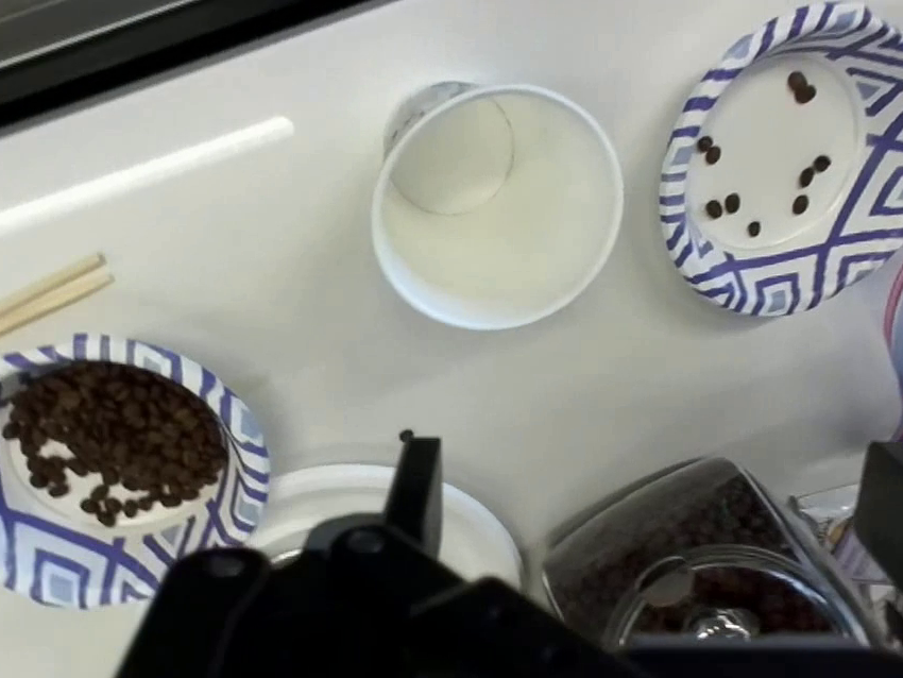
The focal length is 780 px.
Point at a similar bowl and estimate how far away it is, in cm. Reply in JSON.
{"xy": [888, 201], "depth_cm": 40.6}
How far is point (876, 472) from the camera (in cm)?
15.2
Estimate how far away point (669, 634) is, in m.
0.388
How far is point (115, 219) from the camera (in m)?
0.352
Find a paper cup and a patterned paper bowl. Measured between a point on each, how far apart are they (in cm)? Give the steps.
Paper cup: at (508, 246), depth ≈ 39.8 cm
Patterned paper bowl: at (46, 554), depth ≈ 38.7 cm
Offset across the image ≈ 27.7 cm
Depth offset = 39.8 − 38.7 = 1.1 cm
Distance = √(offset across the image² + depth offset²) = √(27.7² + 1.1²) = 27.7 cm
